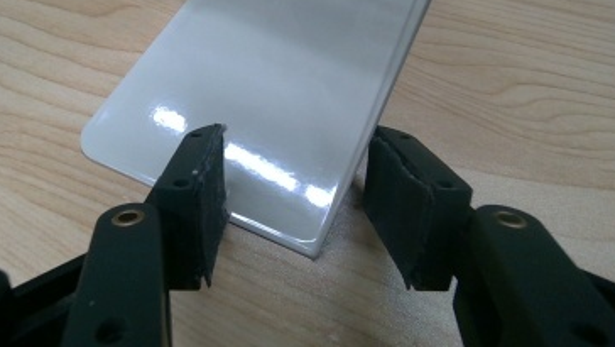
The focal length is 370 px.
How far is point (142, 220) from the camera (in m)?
0.065
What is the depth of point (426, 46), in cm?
14.0
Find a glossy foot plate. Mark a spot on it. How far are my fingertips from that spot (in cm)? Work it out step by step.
Where the fingertips would meet: at (295, 165), depth ≈ 11.2 cm
Glossy foot plate: at (272, 60), depth ≈ 13.6 cm
Ahead = object depth - fingertip depth = 13.6 - 11.2 = 2.4 cm
Right of the fingertips ≈ -0.6 cm
Down from the fingertips ≈ -3.7 cm
Straight-line distance = sqrt(ahead^2 + right^2 + down^2) = sqrt(2.4^2 + (-0.6)^2 + (-3.7)^2) = 4.5 cm
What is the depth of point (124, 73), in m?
0.136
